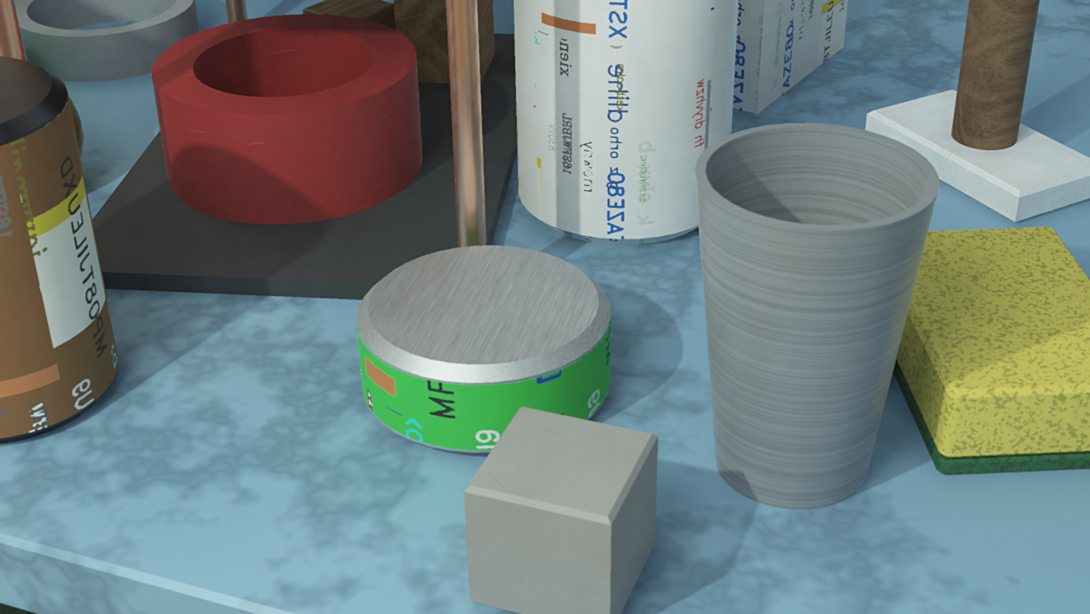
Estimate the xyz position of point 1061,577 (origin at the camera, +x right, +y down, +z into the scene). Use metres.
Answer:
(0.149, 0.078, 0.442)

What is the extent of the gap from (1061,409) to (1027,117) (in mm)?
279

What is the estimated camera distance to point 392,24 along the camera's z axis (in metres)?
0.745

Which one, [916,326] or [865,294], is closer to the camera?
[865,294]

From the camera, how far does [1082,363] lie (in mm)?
479

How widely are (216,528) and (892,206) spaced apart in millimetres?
226

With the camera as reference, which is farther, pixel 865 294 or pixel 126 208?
pixel 126 208

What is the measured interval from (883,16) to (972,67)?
7.85 inches

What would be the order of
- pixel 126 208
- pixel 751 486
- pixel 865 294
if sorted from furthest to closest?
pixel 126 208 → pixel 751 486 → pixel 865 294

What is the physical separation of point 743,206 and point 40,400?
23.5 centimetres

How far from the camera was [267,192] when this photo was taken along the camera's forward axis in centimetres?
61.0

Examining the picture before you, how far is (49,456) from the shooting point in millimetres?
498

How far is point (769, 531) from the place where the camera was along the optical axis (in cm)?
46.1

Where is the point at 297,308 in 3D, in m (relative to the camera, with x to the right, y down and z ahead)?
(-0.093, 0.001, 0.576)

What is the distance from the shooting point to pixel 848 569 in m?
0.446

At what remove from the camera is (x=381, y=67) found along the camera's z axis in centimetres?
63.2

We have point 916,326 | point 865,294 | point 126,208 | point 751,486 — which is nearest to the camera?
point 865,294

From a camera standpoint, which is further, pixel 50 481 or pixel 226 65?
pixel 226 65

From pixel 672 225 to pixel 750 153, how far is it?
14.5 centimetres

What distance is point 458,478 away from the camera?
485mm

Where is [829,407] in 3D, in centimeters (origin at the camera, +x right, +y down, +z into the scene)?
(8.3, 2.9, 44.5)

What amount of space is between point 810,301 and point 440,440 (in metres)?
0.134

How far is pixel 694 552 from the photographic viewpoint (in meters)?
0.453
